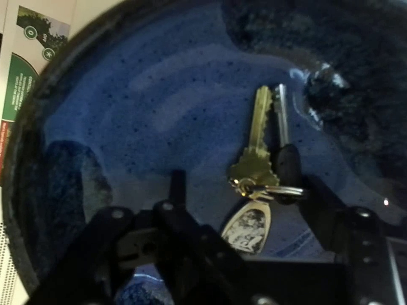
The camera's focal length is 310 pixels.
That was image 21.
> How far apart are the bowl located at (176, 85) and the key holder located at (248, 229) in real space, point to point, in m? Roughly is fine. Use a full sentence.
The distance from the bowl located at (176, 85) to the key holder located at (248, 229) is 0.09 m.
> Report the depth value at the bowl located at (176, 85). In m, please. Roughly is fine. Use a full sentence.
By my estimate, the bowl located at (176, 85) is 0.14 m from the camera.
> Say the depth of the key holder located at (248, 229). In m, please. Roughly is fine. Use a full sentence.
The key holder located at (248, 229) is at a depth of 0.17 m.
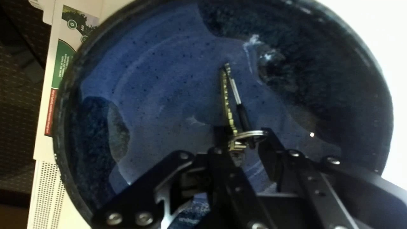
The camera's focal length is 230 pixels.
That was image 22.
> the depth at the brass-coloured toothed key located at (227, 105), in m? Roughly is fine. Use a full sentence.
Along the camera's viewing axis, the brass-coloured toothed key located at (227, 105) is 0.16 m out.
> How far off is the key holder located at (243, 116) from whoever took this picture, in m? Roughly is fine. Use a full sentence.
The z-distance from the camera to the key holder located at (243, 116) is 0.16 m.
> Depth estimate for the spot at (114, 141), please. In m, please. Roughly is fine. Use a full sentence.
From where the picture was taken, the spot at (114, 141) is about 0.16 m away.
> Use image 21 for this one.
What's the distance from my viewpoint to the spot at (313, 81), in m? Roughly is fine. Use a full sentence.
From the lens, the spot at (313, 81) is about 0.14 m away.
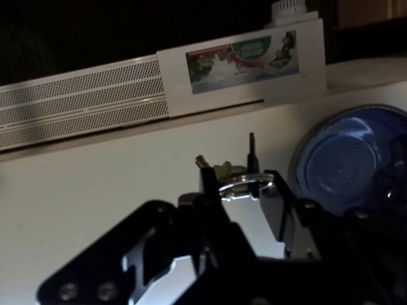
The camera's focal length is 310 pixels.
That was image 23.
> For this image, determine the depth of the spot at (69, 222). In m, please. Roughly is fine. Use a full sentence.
Along the camera's viewing axis, the spot at (69, 222) is 0.46 m out.
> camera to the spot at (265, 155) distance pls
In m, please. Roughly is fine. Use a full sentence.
The distance between the lens and the spot at (265, 155) is 0.45 m.
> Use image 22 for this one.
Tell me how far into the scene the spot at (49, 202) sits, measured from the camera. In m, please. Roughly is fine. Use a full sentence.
The spot at (49, 202) lies at roughly 0.42 m from the camera.
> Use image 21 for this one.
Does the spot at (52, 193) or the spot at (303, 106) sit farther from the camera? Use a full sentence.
Between the spot at (303, 106) and the spot at (52, 193), the one that lies farther from the camera is the spot at (303, 106).
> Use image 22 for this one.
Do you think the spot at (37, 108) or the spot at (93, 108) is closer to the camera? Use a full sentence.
When the spot at (37, 108) and the spot at (93, 108) are compared by distance to the camera, the closer is the spot at (93, 108).
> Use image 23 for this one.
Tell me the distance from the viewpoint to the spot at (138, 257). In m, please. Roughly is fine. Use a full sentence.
The spot at (138, 257) appears at a camera distance of 0.10 m.
